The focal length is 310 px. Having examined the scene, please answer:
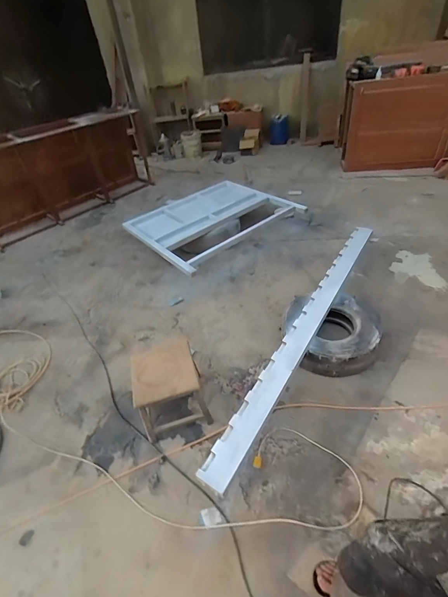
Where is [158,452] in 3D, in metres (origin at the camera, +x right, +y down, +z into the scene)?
(-0.288, 0.674, 1.339)

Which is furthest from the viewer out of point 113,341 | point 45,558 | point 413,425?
point 113,341

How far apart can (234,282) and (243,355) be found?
62.3 centimetres

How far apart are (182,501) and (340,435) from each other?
70.7 cm

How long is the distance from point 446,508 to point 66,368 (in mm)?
1798

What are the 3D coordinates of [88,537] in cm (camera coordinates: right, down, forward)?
(-50.5, 89.0, 114.4)

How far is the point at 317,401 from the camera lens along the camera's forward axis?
143.6 cm

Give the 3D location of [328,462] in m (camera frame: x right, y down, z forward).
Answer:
(0.421, 0.662, 1.238)

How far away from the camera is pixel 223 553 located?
107.1 cm

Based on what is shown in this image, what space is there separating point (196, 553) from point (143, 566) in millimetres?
189

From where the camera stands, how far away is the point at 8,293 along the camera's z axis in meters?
2.226

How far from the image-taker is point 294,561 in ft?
3.356

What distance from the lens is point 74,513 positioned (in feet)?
3.927

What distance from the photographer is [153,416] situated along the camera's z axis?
138.4cm

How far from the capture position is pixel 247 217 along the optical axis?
249.3cm

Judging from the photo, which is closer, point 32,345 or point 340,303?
point 340,303

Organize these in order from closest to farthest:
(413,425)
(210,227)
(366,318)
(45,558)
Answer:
(45,558) → (413,425) → (366,318) → (210,227)

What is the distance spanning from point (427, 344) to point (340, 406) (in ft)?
1.965

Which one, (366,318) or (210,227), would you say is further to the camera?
(210,227)

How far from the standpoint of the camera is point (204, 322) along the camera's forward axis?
191.3 cm

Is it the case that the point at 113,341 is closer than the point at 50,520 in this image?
No

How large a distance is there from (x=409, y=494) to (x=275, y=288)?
1.224 metres

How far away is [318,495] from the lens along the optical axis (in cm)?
116.6
